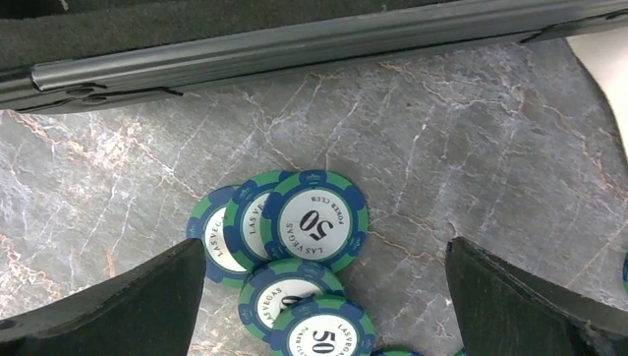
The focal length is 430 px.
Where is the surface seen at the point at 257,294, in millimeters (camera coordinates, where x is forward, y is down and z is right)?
(152, 42, -20)

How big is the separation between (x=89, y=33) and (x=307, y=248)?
9.4 centimetres

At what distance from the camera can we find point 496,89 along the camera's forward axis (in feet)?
0.507

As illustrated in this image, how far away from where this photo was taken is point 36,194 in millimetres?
162

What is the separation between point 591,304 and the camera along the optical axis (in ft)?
0.277

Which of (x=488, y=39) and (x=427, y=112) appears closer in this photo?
(x=488, y=39)

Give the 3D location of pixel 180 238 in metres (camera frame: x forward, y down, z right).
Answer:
(0.163, 0.023, -0.051)

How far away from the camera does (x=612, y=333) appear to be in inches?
2.50

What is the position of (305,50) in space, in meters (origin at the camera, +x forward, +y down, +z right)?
(0.101, -0.030, -0.002)

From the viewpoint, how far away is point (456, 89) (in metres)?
0.155

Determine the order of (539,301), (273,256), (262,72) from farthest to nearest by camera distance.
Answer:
(273,256)
(262,72)
(539,301)

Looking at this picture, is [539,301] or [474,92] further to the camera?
[474,92]

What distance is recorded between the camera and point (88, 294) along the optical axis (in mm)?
94

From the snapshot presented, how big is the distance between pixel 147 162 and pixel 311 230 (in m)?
0.066

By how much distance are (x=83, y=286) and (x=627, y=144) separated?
211mm

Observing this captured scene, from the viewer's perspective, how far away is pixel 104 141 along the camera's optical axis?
6.26 inches

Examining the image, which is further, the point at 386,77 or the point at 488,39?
the point at 386,77

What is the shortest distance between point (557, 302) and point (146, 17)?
0.106 meters

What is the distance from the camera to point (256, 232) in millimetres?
153

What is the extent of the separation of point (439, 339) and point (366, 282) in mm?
39

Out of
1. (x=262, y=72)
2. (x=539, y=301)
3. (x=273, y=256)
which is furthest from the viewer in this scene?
(x=273, y=256)

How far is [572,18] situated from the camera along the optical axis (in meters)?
0.113

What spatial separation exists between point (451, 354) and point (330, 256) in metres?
0.066
